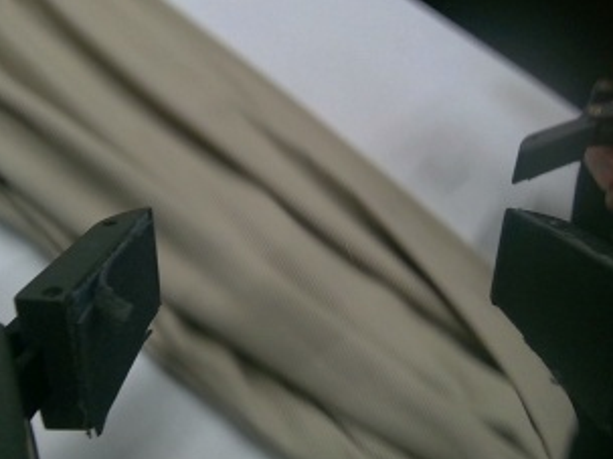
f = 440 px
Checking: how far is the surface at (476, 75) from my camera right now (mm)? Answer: about 430 millimeters
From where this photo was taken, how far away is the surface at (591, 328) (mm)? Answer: about 82 millimeters
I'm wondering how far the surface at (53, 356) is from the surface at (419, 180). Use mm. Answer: about 227 millimeters
